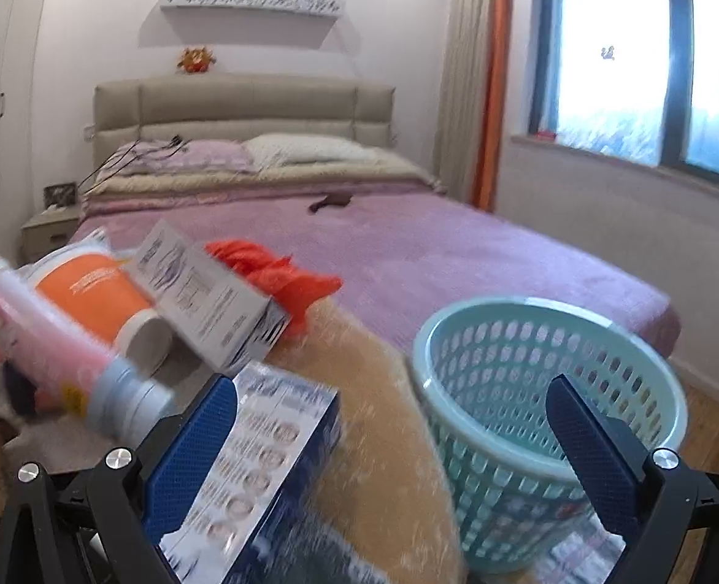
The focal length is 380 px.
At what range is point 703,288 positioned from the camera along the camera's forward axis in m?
1.176

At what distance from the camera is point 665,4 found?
100.3 cm

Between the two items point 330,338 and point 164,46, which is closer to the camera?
point 330,338

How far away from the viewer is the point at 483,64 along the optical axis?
201.4cm

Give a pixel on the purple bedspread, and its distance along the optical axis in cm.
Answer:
(457, 257), 104.3 cm

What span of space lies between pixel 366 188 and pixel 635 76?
1599 millimetres

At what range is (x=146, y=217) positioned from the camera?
1.250 meters

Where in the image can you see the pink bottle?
[46, 343]

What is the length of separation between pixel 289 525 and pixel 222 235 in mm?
1073

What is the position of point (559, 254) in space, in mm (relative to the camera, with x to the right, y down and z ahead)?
(675, -123, 1154)

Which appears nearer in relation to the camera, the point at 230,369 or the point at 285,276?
the point at 230,369

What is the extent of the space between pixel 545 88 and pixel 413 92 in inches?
38.14

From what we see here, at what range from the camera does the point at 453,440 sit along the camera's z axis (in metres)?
0.247

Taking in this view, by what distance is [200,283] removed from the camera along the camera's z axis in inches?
9.22

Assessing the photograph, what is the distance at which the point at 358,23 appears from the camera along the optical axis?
6.879ft

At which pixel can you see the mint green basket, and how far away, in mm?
(537, 396), 438 mm

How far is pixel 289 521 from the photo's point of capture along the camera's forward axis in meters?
0.143

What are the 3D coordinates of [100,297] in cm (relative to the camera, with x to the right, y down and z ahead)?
(-17.2, 0.5, 20.7)

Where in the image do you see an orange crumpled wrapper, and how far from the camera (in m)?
[280,270], 0.267 m

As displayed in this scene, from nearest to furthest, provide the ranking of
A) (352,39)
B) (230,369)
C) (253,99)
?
(230,369), (253,99), (352,39)

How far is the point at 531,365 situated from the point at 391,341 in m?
0.265
